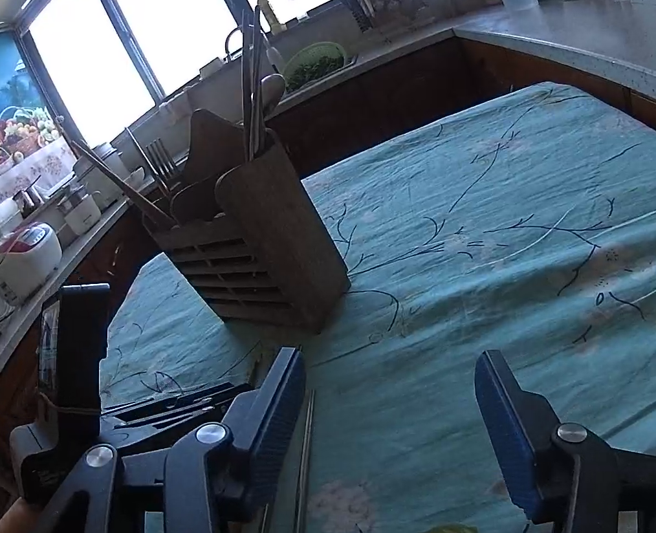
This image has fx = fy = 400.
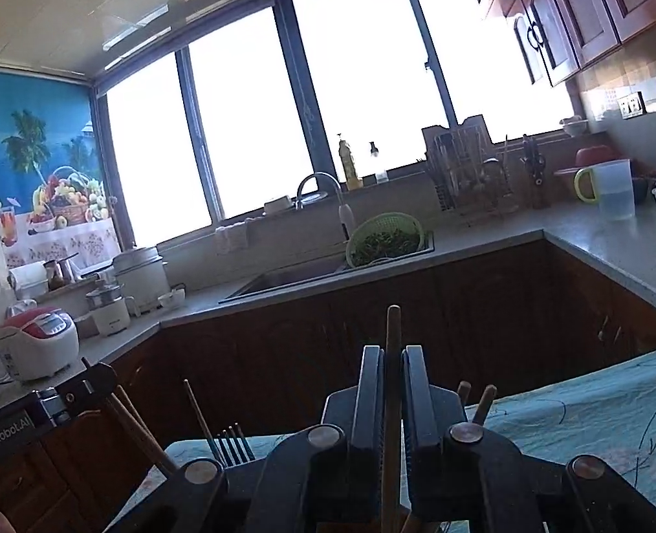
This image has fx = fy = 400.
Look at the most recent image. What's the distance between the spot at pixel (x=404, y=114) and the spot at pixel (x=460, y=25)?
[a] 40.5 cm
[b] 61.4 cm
b
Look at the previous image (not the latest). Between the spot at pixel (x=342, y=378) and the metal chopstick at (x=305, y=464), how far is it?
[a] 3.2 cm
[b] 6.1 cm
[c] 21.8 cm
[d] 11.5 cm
b
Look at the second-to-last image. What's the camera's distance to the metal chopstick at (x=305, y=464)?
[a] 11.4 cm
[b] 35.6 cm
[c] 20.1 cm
c
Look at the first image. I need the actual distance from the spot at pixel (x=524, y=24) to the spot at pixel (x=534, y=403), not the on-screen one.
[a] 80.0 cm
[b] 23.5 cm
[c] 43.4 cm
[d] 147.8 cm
a
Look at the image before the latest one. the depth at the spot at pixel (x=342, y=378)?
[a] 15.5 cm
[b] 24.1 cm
b
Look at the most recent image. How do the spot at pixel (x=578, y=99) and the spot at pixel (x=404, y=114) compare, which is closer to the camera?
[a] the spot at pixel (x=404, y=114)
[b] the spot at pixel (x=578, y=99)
b
